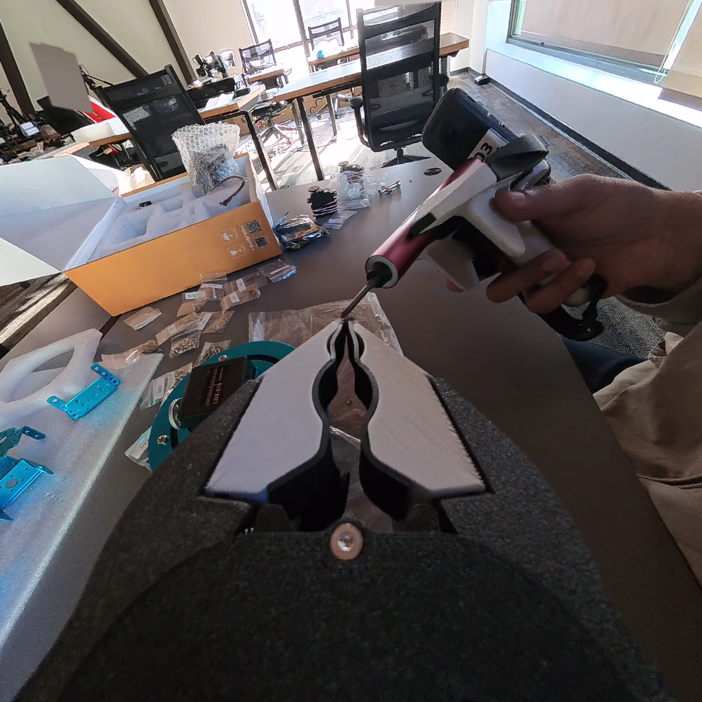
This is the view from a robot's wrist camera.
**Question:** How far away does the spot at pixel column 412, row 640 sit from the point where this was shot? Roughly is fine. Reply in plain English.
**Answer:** Seen from the camera, the spot at pixel column 412, row 640 lies at a depth of 0.04 m.

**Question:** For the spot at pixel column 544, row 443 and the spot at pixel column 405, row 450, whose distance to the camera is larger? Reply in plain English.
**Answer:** Comparing the spot at pixel column 405, row 450 and the spot at pixel column 544, row 443, the more distant object is the spot at pixel column 544, row 443.

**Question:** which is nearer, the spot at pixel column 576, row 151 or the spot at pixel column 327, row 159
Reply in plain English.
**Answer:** The spot at pixel column 576, row 151 and the spot at pixel column 327, row 159 differ in depth, and the closer of them is the spot at pixel column 576, row 151.

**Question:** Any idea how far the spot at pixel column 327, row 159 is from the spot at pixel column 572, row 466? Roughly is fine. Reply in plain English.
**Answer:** In the real scene, the spot at pixel column 327, row 159 and the spot at pixel column 572, row 466 are separated by 3.78 m, point to point.

